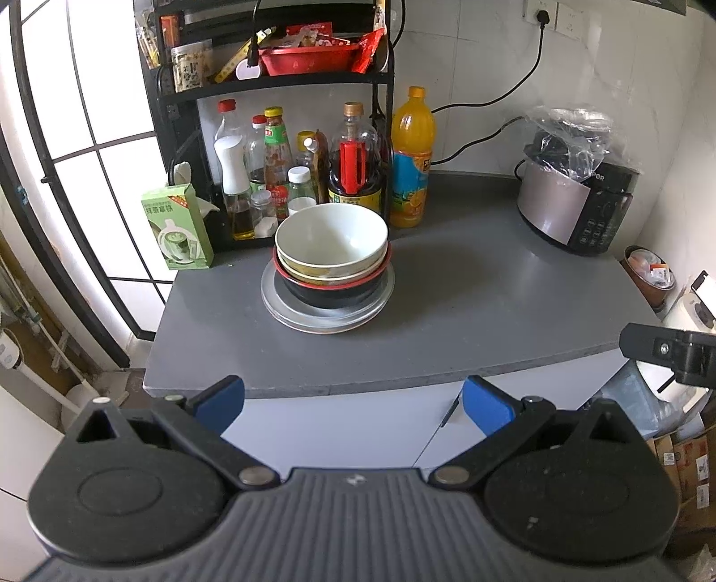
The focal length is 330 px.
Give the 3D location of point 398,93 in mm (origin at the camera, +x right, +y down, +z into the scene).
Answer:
(99, -453, 627)

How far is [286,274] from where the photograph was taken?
433mm

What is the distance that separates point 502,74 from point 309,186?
20.83 inches

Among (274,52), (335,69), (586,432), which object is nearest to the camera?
(586,432)

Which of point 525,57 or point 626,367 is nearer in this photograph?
point 525,57

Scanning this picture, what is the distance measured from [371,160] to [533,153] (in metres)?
0.352

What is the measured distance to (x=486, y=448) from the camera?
0.224 ft

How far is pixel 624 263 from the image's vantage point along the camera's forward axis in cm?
87.3

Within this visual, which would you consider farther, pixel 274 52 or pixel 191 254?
pixel 191 254

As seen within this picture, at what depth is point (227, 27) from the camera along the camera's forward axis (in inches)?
17.53

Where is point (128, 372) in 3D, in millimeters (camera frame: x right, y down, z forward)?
(-1103, 359, 1316)

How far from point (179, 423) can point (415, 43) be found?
0.758m

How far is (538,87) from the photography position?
1.952 feet

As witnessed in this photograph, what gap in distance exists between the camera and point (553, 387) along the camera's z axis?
585 mm

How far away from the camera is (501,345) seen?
487 mm

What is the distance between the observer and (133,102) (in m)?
0.577

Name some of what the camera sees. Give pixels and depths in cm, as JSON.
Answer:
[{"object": "rice cooker", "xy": [577, 202], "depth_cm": 54.6}, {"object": "grey table", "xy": [448, 323], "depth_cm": 51.7}, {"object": "white bowl", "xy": [331, 237], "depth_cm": 51.3}, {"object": "green carton", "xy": [177, 228], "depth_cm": 52.4}, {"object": "orange drink bottle", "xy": [412, 157], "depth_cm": 56.1}]

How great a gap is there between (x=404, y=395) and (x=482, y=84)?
68.7 centimetres
